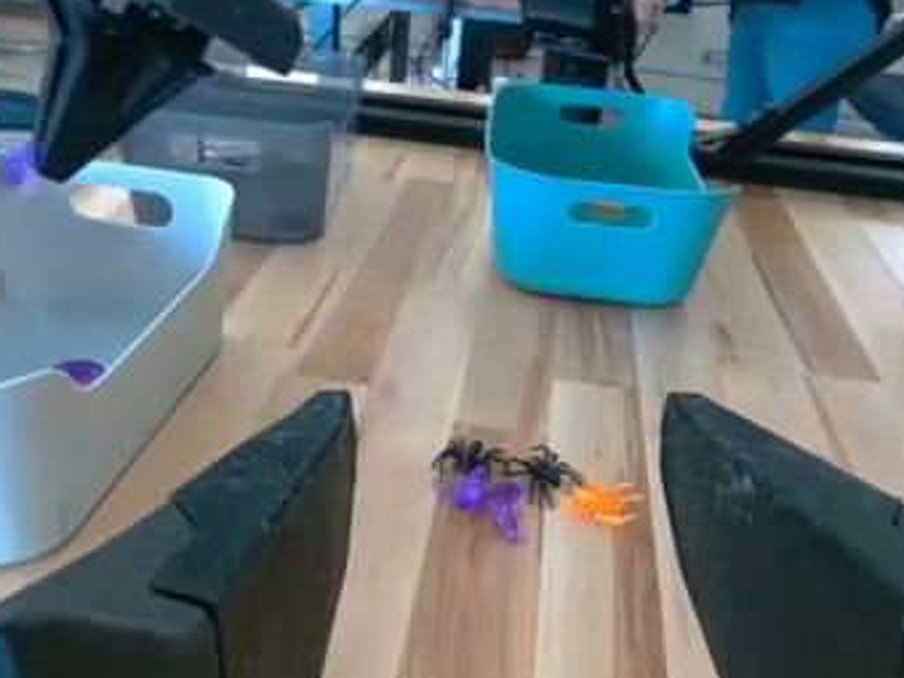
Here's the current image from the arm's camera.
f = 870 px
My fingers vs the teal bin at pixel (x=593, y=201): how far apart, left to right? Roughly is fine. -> 7 centimeters to the right
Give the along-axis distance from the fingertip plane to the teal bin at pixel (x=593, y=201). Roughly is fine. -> 36 centimeters
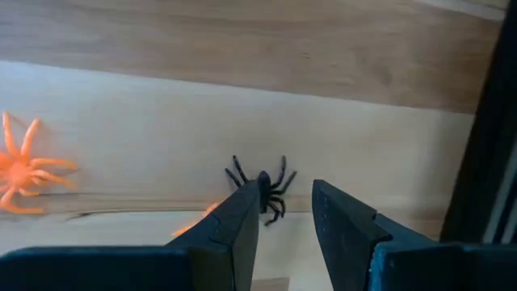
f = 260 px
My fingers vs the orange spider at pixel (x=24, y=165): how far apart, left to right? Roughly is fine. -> 9 centimeters to the left
